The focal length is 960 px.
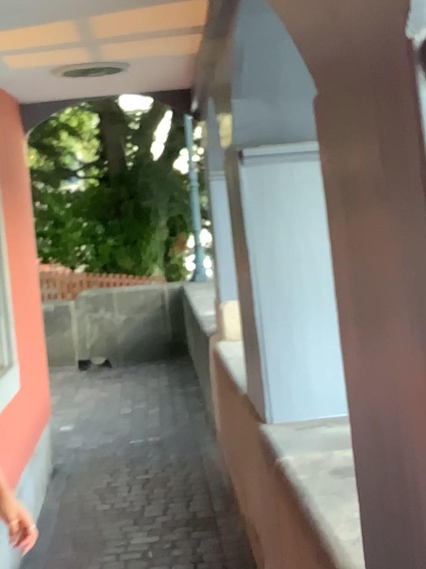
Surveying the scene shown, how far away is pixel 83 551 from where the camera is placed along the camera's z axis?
421 cm

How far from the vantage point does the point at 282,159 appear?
10.5 ft

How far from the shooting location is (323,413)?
311 centimetres

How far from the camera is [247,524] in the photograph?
3646 mm

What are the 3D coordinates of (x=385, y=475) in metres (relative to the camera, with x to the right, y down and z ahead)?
(0.26, 0.29, 1.48)

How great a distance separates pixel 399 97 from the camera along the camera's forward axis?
1156mm

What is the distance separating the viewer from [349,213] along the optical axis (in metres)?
1.38

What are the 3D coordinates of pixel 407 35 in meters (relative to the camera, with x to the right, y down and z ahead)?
(0.22, -0.28, 1.08)

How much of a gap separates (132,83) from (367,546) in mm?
3401

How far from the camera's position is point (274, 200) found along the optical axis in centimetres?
326

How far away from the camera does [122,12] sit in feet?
11.0

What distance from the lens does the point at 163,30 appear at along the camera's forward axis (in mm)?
3641

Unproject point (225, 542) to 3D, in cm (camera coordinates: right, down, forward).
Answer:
(5, 110, 416)
